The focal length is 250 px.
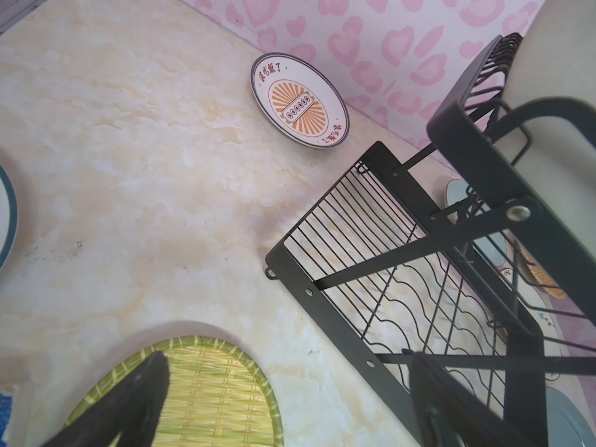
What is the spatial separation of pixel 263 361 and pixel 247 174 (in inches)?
8.83

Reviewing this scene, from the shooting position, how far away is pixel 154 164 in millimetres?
294

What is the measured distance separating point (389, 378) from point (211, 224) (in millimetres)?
253

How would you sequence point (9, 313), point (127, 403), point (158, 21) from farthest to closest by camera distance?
1. point (158, 21)
2. point (9, 313)
3. point (127, 403)

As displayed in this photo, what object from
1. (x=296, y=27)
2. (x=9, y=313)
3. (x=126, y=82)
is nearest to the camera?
(x=9, y=313)

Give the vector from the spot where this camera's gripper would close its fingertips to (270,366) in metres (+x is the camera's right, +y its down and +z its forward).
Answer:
(-0.025, 0.096, 0.178)

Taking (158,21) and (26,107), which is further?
(158,21)

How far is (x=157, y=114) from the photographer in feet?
1.05

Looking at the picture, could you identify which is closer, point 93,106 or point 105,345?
point 105,345

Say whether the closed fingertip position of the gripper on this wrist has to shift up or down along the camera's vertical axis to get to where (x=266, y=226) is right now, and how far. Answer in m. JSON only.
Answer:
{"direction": "up", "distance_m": 0.047}

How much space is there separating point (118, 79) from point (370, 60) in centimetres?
44.9

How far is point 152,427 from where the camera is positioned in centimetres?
8.1

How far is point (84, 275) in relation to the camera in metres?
0.22

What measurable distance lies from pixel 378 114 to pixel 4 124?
0.63 metres

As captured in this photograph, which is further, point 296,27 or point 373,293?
point 296,27

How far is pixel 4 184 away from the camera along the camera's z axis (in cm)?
20.1

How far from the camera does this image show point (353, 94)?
0.57 meters

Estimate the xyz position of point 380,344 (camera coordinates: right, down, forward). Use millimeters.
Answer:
(110, 152, 343)

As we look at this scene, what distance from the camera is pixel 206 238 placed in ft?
0.95

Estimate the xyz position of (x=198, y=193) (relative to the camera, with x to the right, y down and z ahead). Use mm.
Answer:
(-125, -36, 307)

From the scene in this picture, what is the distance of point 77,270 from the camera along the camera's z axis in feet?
0.72

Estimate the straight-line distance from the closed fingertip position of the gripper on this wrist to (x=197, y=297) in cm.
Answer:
19.9

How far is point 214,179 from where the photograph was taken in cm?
32.5

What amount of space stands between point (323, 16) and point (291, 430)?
0.59m

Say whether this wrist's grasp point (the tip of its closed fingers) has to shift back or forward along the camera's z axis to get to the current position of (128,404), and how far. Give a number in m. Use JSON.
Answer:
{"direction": "back", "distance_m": 0.025}

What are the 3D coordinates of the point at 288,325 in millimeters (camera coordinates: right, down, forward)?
(-12, 114, 299)

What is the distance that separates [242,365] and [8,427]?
0.523 feet
